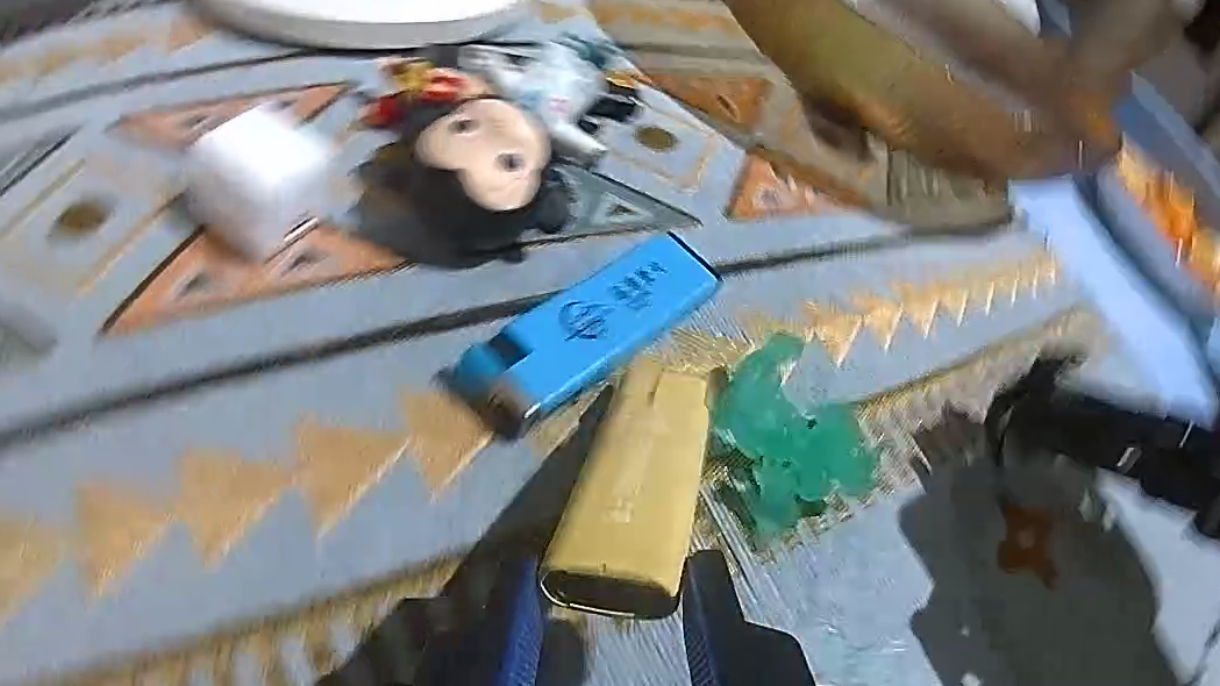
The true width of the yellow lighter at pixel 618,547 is 2.2 centimetres.
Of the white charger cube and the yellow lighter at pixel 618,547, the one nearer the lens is the yellow lighter.
